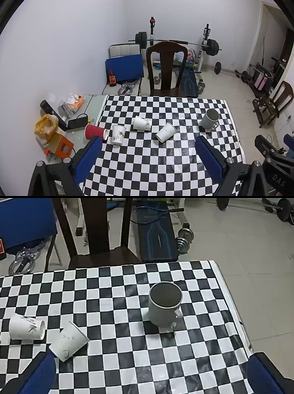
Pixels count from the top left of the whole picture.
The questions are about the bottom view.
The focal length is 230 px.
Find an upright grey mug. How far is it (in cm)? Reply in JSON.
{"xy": [165, 309], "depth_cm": 51.8}
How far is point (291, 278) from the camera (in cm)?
174.6
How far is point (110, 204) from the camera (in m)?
2.13
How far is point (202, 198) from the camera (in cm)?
240.0
